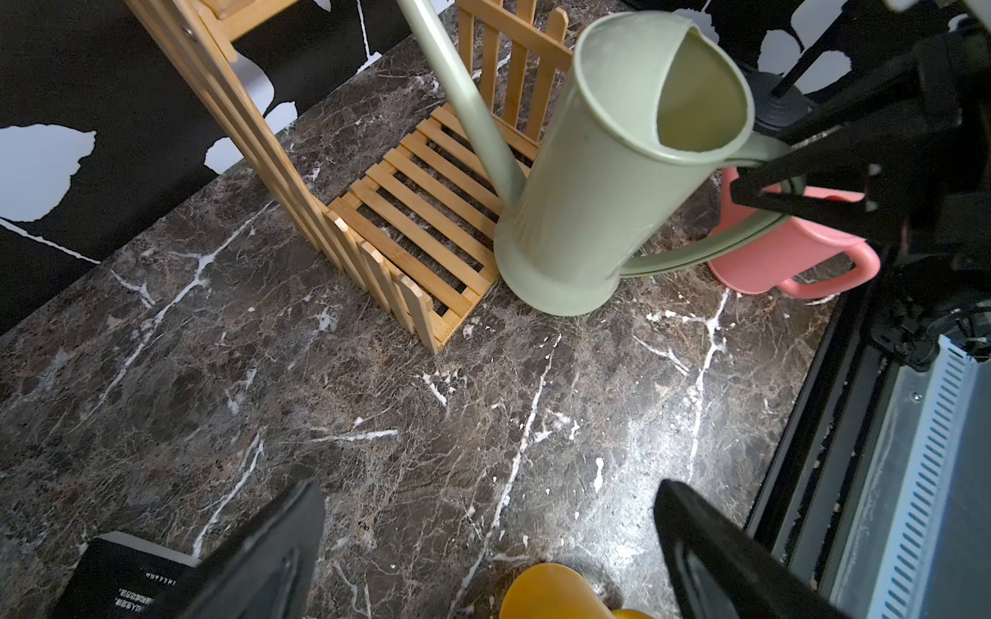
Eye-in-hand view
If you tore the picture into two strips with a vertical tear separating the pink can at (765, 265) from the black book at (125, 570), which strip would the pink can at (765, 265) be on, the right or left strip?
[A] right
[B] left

[A]

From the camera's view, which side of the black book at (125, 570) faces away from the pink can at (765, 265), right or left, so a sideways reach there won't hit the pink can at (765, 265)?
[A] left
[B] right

[A]

